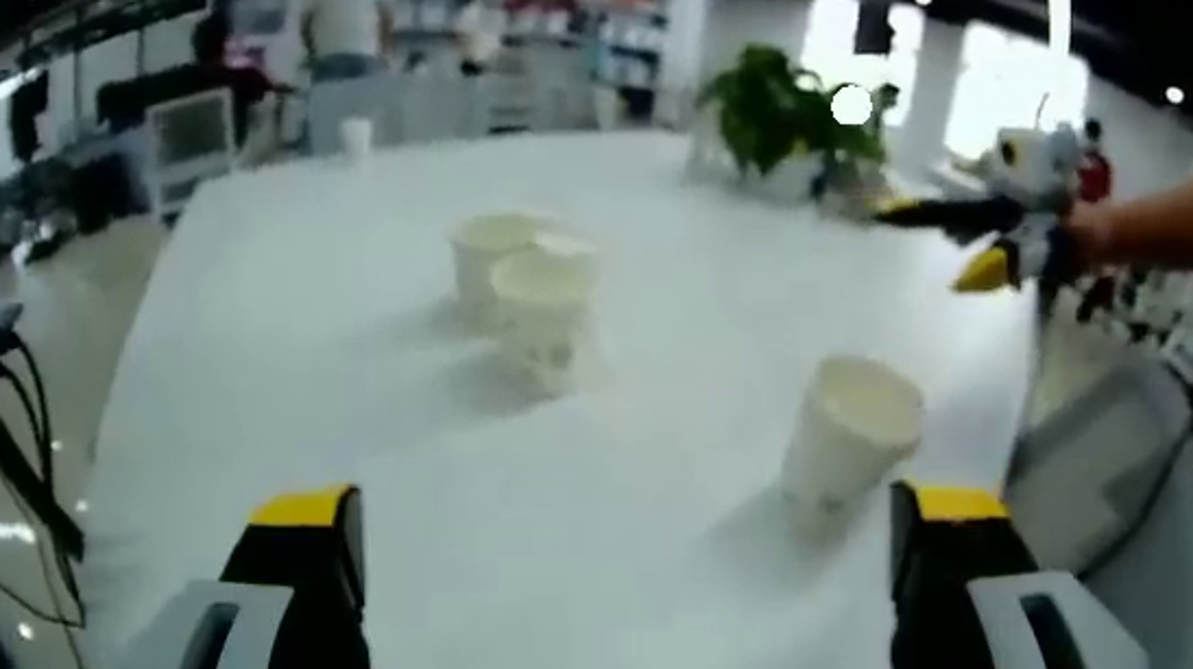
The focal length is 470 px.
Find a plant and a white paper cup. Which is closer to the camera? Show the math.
Plant: at (777, 105), depth ~ 73.6 cm
White paper cup: at (539, 284), depth ~ 30.6 cm
Depths: 30.6 < 73.6
Answer: white paper cup
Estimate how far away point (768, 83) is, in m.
0.737
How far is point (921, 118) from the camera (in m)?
4.155
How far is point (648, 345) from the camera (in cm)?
39.5
